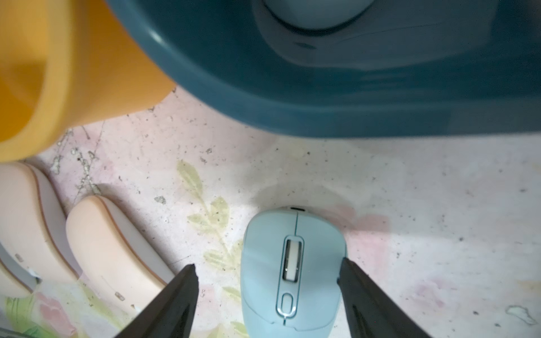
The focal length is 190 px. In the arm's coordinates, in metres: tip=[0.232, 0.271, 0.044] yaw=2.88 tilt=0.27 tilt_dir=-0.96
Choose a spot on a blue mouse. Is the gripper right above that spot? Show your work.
Blue mouse: pixel (294, 249)
Spot straight below the gripper: (271, 264)
Offset right in the image ≈ 0.011 m
Offset up in the image ≈ 0.009 m
Image right, in the arm's axes = (cos(yaw), sin(yaw)) = (cos(2.88), sin(2.88)) = (-0.966, 0.259)
Image up, in the arm's axes = (-sin(yaw), cos(yaw)) = (-0.259, -0.966)
Move = offset right × image right + offset up × image up = 0.011 × (-0.966, 0.259) + 0.009 × (-0.259, -0.966) = (-0.013, -0.006) m
Goal = tip + move = (0.232, 0.271) + (-0.013, -0.006) = (0.219, 0.265) m
Length of the move = √((-0.013)² + (-0.006)²) = 0.014 m
Lined up (within 0.02 m)? 0.014 < 0.02, so yes
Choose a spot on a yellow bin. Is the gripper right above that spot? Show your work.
Yellow bin: pixel (77, 74)
Spot straight below the gripper: (271, 264)
Offset right in the image ≈ -0.041 m
Offset up in the image ≈ 0.082 m
Image right, in the arm's axes = (cos(yaw), sin(yaw)) = (cos(2.88), sin(2.88)) = (-0.966, 0.259)
Image up, in the arm's axes = (-sin(yaw), cos(yaw)) = (-0.259, -0.966)
Move = offset right × image right + offset up × image up = -0.041 × (-0.966, 0.259) + 0.082 × (-0.259, -0.966) = (0.018, -0.090) m
Goal = tip + move = (0.232, 0.271) + (0.018, -0.090) = (0.250, 0.181) m
Length of the move = √(0.018² + (-0.090)²) = 0.092 m
Lined up (within 0.02 m)? 0.092 ≥ 0.02, so no
